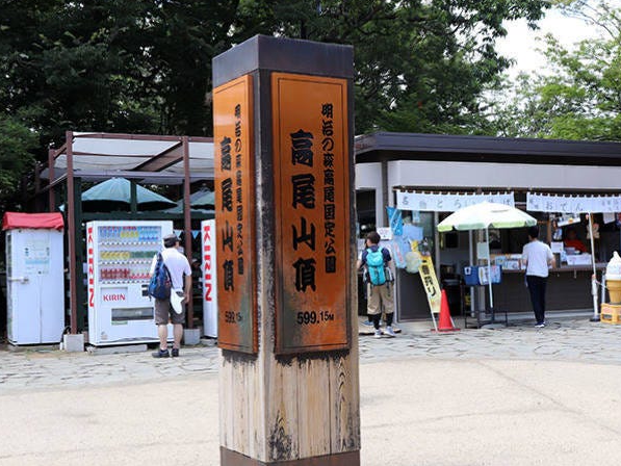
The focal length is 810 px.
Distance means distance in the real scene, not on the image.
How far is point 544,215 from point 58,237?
33.2ft

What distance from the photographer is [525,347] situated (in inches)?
482

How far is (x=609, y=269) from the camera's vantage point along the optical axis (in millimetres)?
15722

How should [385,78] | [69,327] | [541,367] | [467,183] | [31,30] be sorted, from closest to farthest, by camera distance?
1. [541,367]
2. [69,327]
3. [467,183]
4. [31,30]
5. [385,78]

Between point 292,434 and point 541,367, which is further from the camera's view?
point 541,367

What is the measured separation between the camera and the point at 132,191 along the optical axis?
46.0ft

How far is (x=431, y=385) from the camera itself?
9.12 meters

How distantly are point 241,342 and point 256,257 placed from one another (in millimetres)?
552

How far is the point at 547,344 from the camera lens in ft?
41.0

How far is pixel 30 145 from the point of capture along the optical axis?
1605cm

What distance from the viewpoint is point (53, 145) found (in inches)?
773

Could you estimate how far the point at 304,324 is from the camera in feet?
16.4

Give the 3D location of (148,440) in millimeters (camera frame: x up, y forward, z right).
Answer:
(-1763, 6825, -1378)

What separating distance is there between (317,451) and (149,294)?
7648 mm

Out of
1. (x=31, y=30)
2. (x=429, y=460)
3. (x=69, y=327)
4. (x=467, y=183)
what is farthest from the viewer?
(x=31, y=30)

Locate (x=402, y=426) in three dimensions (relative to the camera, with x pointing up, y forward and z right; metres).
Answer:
(-1.71, 7.07, 0.81)

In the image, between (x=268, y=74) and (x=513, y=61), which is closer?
(x=268, y=74)

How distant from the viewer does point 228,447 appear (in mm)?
5226

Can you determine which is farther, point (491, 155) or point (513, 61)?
point (513, 61)

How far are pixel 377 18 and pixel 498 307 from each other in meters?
10.7

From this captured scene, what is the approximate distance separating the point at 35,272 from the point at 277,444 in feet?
32.6

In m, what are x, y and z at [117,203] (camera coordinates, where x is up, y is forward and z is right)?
(0.64, 17.46, -4.18)

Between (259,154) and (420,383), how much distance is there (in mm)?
5118
